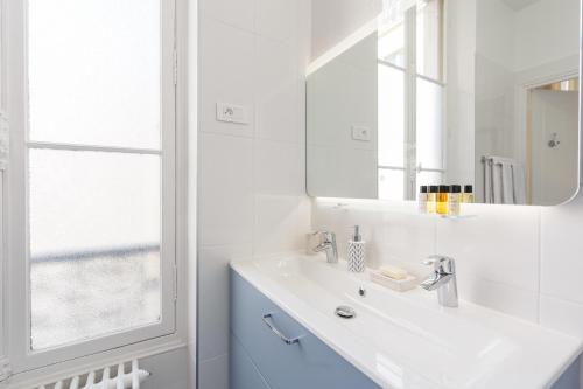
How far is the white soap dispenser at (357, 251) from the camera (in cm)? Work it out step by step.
Opposite edges: (356, 225), (356, 273)
Real size ~ 17.5 cm
Apparent size = 273 - 225 = 48 px
Focal length ~ 280 px
Depth = focal length * real size / apparent size = 280 * 17.5 / 48 = 102.1 cm
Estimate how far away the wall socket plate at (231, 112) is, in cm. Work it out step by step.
Opposite edges: (215, 111), (247, 115)
Real size ~ 12.9 cm
Apparent size = sqrt((247 - 215)**2 + (115 - 111)**2) = 32 px
Depth = focal length * real size / apparent size = 280 * 12.9 / 32 = 112.9 cm
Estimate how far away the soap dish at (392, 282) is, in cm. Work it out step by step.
Opposite edges: (371, 278), (418, 284)
Real size ~ 14.5 cm
Apparent size = sqrt((418 - 371)**2 + (284 - 278)**2) = 47 px
Depth = focal length * real size / apparent size = 280 * 14.5 / 47 = 86.4 cm
